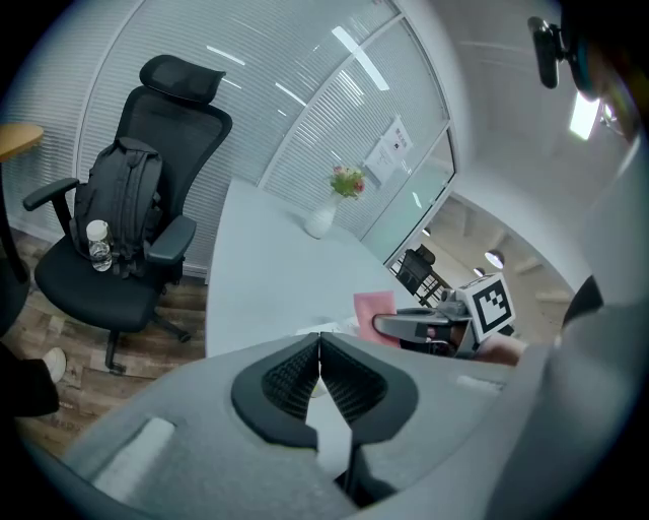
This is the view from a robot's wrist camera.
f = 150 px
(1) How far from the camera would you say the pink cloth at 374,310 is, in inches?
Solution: Estimated at 9 in.
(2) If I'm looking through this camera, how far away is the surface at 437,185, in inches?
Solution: Somewhere near 71 in.
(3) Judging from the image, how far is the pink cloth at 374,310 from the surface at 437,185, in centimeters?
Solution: My estimate is 253 cm.
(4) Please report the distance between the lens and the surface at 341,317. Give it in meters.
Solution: Roughly 0.31 m from the viewpoint.
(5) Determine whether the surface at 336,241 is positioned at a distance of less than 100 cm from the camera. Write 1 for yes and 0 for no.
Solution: 1
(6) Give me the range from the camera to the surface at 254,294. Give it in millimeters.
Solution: I'd say 233 mm.
